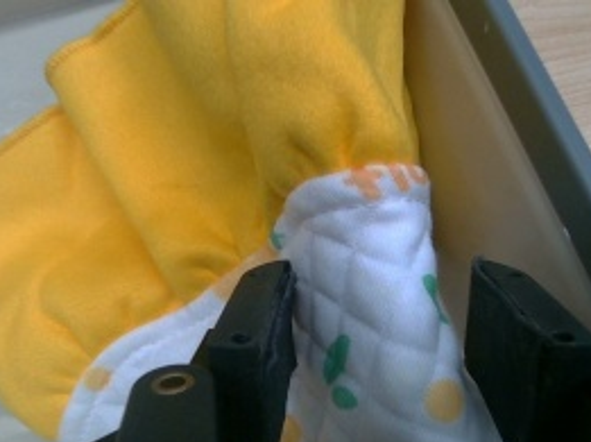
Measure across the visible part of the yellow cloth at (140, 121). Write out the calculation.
Actual size: about 7.2 cm
Endpoints: (80, 41), (242, 257)
Size in pixels = sqrt((242 - 80)^2 + (257 - 41)^2) = 270 px
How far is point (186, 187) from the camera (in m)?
0.125
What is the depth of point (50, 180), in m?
0.141
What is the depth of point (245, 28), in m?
0.086
